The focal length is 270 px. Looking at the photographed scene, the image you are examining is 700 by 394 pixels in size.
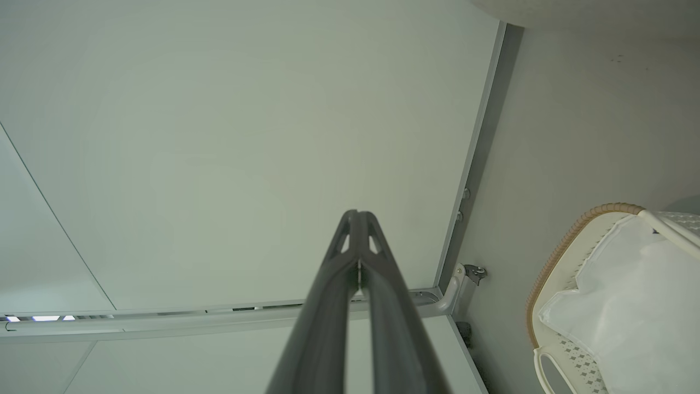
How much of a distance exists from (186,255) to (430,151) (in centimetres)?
80.2

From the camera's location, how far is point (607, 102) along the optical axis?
0.448 metres

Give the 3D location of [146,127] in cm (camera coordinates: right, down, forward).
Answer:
(-48.4, -16.6, 63.1)

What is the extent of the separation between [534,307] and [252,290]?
0.823 metres

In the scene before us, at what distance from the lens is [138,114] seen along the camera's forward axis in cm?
61.4

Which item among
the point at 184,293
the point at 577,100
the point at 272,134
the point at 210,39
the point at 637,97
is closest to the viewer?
the point at 637,97

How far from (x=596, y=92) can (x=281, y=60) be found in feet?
2.050

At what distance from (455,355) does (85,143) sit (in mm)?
1146

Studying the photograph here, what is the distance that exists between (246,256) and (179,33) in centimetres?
61.6

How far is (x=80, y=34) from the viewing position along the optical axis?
524 millimetres

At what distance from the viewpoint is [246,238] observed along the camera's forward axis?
822 mm

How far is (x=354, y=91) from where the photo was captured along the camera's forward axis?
0.652m

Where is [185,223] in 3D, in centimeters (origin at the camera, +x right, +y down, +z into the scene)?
(-47.5, 7.8, 77.6)

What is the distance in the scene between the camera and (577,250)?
387 mm

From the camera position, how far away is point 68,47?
530mm

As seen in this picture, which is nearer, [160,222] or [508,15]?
[508,15]

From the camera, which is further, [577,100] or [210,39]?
[210,39]

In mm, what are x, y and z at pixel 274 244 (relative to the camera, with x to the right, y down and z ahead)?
(-234, 150, 847)

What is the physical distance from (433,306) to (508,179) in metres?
0.485

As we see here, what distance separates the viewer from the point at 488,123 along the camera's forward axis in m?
0.755

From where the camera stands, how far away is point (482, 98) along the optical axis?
68.6 cm

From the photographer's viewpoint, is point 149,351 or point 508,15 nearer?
point 508,15

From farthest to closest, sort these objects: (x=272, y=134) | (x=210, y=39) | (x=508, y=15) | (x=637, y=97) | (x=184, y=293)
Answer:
1. (x=184, y=293)
2. (x=272, y=134)
3. (x=210, y=39)
4. (x=637, y=97)
5. (x=508, y=15)
